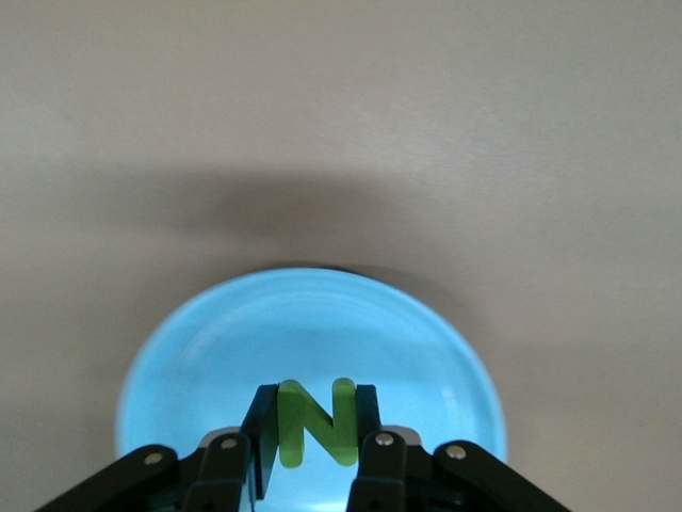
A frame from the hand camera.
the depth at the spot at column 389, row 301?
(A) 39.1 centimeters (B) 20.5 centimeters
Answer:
B
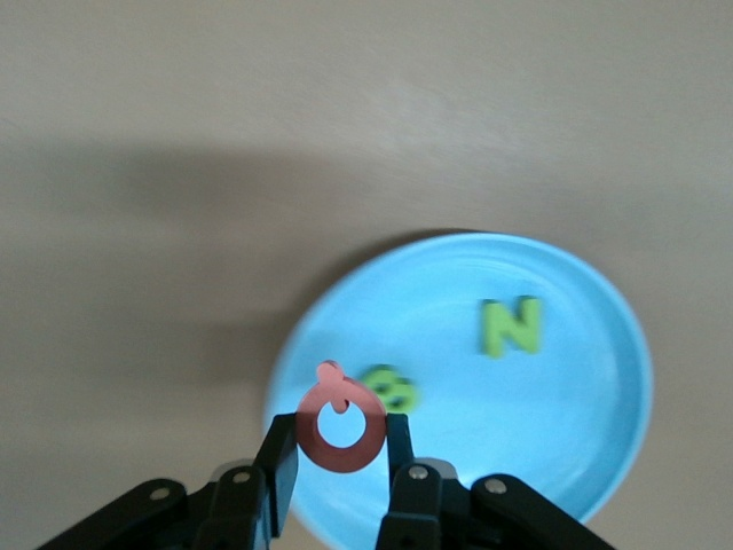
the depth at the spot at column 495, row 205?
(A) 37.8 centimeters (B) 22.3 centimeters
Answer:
B
